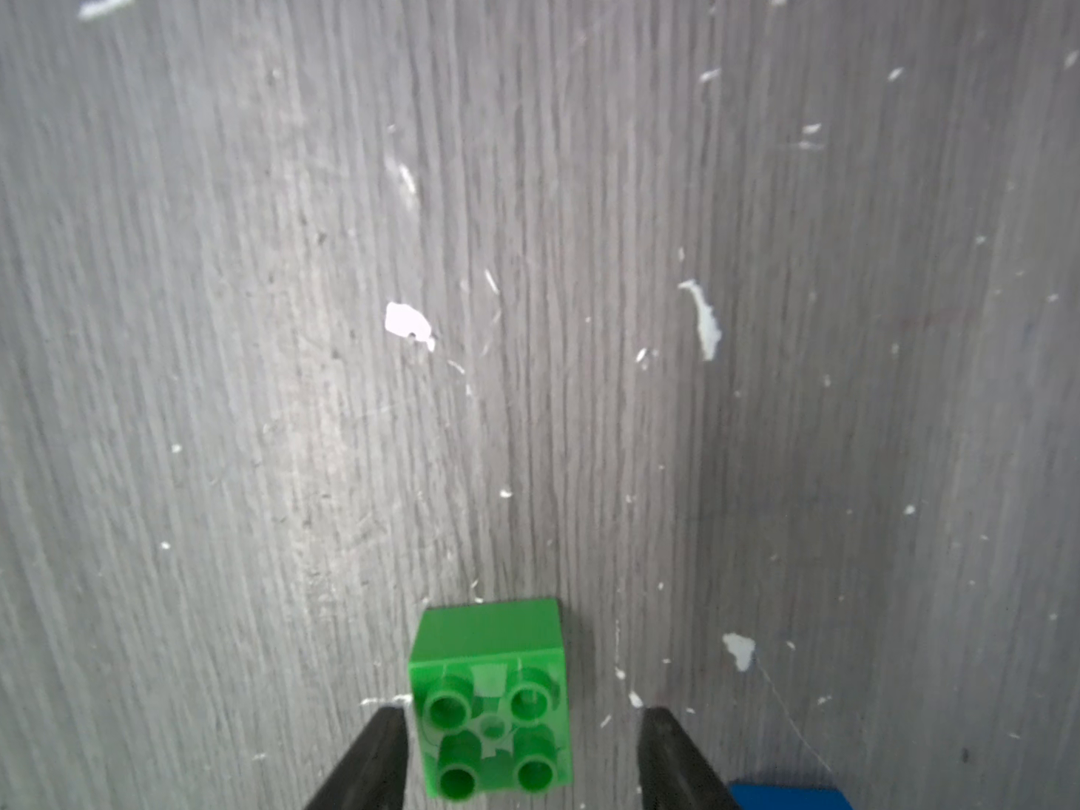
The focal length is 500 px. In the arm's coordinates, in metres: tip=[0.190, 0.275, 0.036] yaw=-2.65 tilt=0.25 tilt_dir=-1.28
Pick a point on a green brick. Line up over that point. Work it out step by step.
Green brick: pixel (493, 707)
Where the gripper would land: (543, 723)
Error right in the image ≈ -0.009 m
Error up in the image ≈ 0.002 m
Image right, in the arm's axes = (cos(yaw), sin(yaw)) = (cos(-2.65), sin(-2.65)) = (-0.882, -0.472)
Image up, in the arm's axes = (-sin(yaw), cos(yaw)) = (0.472, -0.882)
Move = error right × image right + error up × image up = -0.009 × (-0.882, -0.472) + 0.002 × (0.472, -0.882) = (0.009, 0.002) m
New position = tip + move = (0.190, 0.275) + (0.009, 0.002) = (0.199, 0.277) m
Distance to move = √(0.009² + 0.002²) = 0.009 m
Lined up already (within 0.02 m)? 0.009 < 0.02, so yes
